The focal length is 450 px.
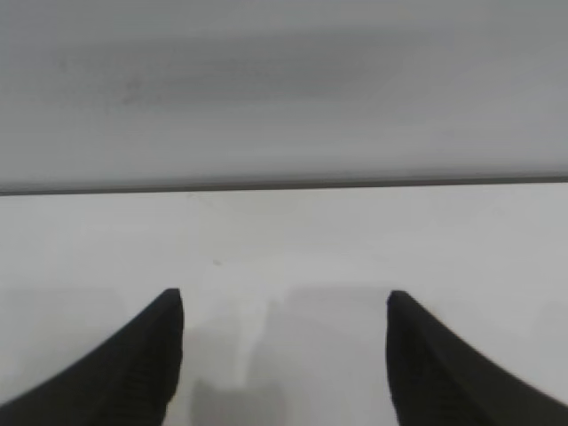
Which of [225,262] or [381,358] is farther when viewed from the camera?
[225,262]

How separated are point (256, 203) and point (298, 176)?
0.047 m

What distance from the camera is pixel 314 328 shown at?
0.274 meters

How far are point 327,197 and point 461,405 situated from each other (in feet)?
0.781

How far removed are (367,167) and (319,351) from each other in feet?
0.449

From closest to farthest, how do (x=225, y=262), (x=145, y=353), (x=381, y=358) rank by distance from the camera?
(x=145, y=353) → (x=381, y=358) → (x=225, y=262)

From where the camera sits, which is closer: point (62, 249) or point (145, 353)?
point (145, 353)

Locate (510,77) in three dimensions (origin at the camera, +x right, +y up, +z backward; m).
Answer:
(0.129, 0.072, -0.264)

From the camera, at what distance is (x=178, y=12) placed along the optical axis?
0.244 meters

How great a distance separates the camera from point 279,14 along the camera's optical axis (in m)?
0.241

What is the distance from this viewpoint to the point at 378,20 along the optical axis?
24.1cm

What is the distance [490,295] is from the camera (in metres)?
0.270

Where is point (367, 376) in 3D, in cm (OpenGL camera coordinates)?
(4.5, -9.8, -25.7)

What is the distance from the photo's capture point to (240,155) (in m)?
0.333

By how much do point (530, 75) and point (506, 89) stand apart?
14 mm

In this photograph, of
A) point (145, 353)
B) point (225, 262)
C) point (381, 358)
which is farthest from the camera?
point (225, 262)

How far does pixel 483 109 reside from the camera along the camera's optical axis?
11.16 inches

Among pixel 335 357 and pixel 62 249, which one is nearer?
pixel 335 357

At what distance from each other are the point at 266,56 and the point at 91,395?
8.71 inches

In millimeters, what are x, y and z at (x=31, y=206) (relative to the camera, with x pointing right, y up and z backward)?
(-193, -2, -347)

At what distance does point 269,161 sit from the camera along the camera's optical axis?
33.6 cm

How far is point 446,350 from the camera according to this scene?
0.296ft

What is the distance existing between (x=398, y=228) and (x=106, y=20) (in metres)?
0.211
